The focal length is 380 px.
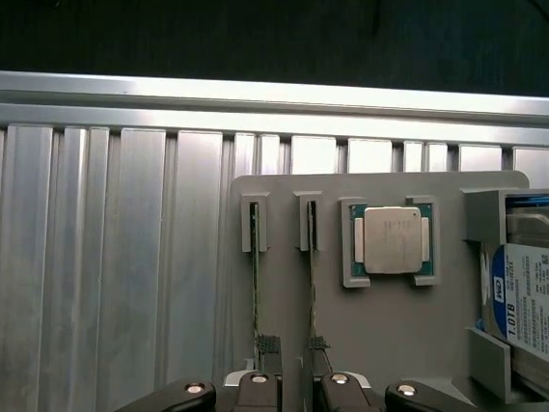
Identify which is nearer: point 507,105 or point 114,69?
point 507,105

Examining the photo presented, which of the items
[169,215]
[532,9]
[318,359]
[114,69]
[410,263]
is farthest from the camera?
[532,9]

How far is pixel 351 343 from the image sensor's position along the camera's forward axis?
256mm

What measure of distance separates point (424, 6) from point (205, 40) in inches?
26.48

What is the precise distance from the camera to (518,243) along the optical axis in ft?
0.707

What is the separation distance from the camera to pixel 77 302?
0.263 meters

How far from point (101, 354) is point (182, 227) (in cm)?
10.5

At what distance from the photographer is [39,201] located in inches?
10.35

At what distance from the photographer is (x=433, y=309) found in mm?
259

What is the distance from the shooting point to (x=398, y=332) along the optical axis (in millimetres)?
257

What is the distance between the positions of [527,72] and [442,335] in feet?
4.011

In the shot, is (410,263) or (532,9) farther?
(532,9)

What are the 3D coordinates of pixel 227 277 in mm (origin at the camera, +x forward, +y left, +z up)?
(265, 33, -50)

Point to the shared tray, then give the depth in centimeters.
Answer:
(399, 343), 25.7 centimeters

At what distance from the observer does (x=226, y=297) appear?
26.5 centimetres

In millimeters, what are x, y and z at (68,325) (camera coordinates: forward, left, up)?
(262, 143, -83)

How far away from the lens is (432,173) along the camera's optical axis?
26.3 cm

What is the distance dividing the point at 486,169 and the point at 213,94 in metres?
0.201
